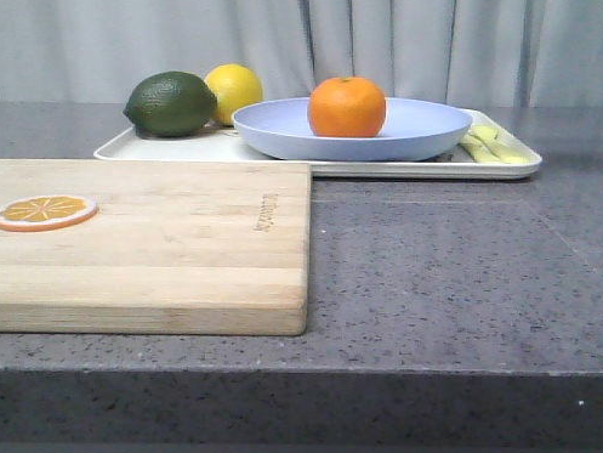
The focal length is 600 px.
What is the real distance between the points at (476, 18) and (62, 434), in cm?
73.9
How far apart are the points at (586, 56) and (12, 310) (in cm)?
80.7
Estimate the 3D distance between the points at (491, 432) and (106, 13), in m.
0.775
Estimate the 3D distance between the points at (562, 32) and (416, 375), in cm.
71.0
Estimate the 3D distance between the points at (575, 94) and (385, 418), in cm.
72.6
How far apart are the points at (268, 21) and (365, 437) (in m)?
0.716
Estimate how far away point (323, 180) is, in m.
0.487
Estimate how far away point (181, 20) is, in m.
0.788
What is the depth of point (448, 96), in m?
0.823
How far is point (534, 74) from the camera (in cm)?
82.2
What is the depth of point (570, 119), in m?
0.830
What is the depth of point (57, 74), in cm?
82.4
